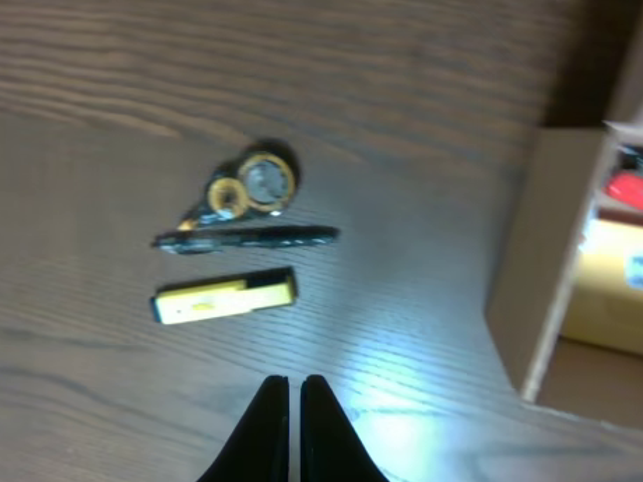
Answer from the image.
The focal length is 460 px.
* **lens-to-spot at (x=628, y=84) distance (inches):** 8.2
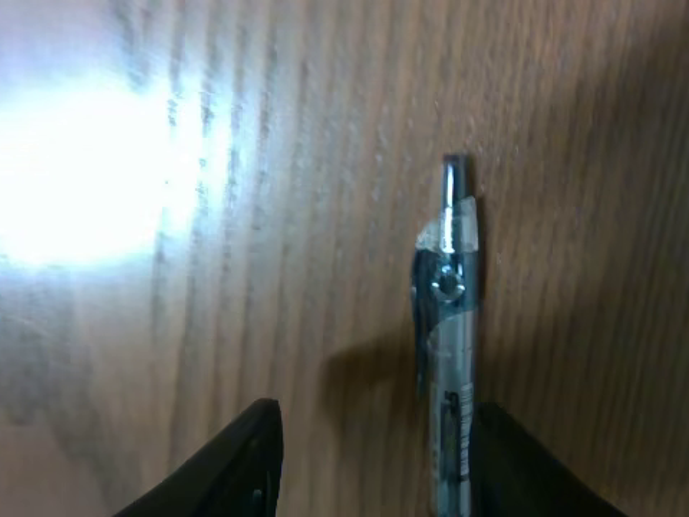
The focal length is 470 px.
* **lens-to-spot at (x=73, y=108) distance (inches):** 4.2
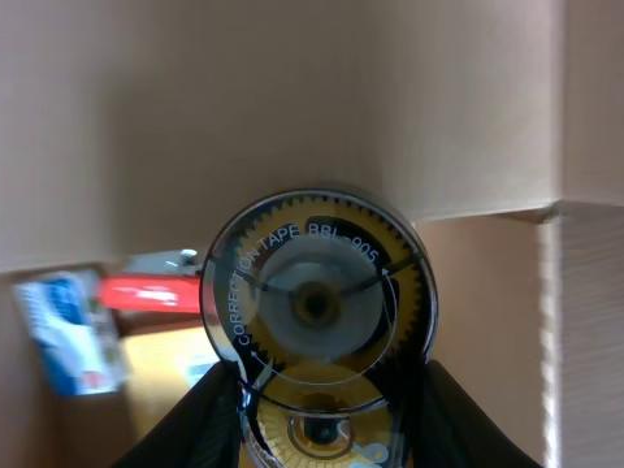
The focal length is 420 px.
* **lens-to-spot at (x=20, y=332) distance (inches):** 7.4
